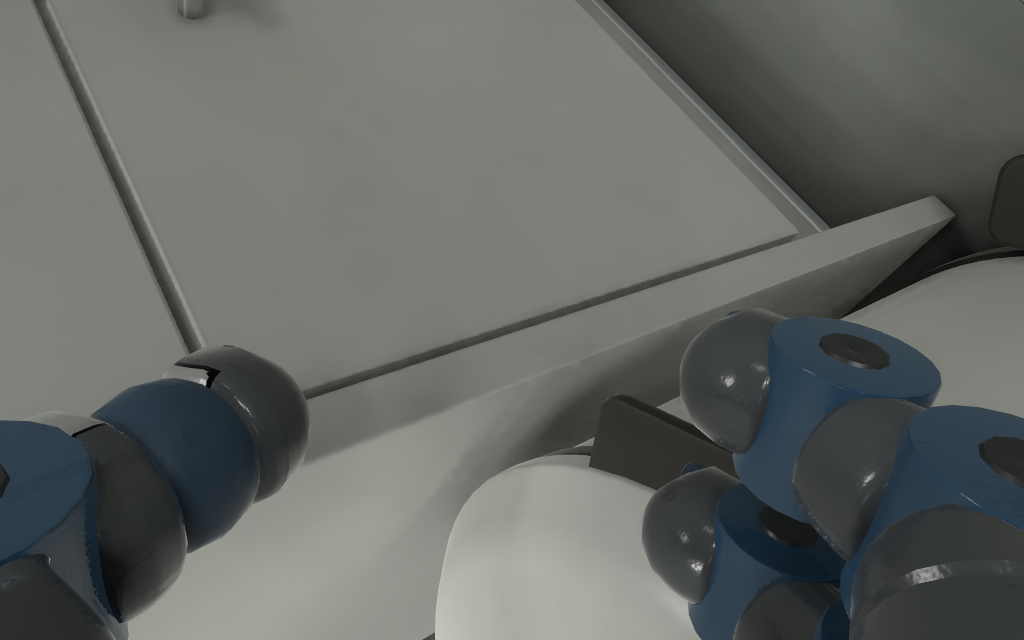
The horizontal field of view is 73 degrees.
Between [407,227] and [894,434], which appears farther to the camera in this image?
[407,227]

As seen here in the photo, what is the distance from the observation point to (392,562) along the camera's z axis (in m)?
0.332

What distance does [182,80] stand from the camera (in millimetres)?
259

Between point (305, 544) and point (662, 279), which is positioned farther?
point (662, 279)

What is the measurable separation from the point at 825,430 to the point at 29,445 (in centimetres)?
9.2

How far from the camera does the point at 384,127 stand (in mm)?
284

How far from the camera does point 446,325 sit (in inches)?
9.08

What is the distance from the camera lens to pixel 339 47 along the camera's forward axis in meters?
0.308

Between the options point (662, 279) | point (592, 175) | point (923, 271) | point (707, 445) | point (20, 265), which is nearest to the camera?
point (707, 445)

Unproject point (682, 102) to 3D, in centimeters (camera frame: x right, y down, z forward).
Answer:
(13.3, -16.9, 53.9)

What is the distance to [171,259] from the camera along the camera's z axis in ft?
0.686

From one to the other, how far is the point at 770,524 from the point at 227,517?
0.256 ft

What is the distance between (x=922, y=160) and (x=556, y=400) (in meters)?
0.323

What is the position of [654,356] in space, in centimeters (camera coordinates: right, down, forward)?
(6.1, 1.6, 29.5)

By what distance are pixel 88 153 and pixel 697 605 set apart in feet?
0.734

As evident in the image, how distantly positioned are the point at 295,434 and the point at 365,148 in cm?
19.2

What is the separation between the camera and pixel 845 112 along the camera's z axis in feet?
1.526

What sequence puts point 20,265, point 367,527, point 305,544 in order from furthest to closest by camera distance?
1. point 367,527
2. point 305,544
3. point 20,265

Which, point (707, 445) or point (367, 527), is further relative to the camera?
point (367, 527)

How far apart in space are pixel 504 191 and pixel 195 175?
11.6cm

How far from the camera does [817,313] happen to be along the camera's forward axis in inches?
17.01

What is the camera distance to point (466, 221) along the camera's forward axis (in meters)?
0.266

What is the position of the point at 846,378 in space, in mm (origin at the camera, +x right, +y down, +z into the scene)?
(41, 7, 85)
